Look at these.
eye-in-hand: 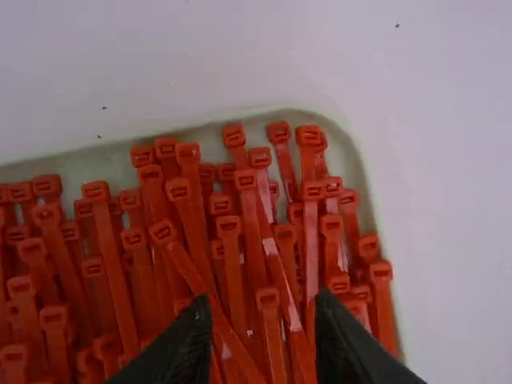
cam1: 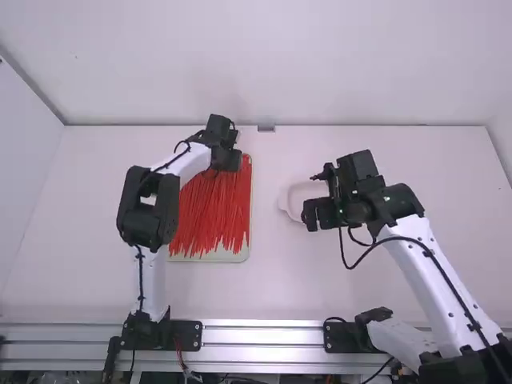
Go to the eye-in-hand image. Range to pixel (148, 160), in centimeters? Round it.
13 cm
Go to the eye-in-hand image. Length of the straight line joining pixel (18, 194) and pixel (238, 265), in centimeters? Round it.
9 cm
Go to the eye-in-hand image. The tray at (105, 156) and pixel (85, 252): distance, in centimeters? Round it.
4 cm
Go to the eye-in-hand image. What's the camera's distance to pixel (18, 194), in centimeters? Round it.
13 cm
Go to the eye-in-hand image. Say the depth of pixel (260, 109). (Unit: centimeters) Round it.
14 cm
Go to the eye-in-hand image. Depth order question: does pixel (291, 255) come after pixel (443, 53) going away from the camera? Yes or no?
no
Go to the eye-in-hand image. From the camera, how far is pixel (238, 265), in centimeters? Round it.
13 cm
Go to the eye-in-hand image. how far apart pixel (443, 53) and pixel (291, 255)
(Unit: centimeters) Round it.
13 cm
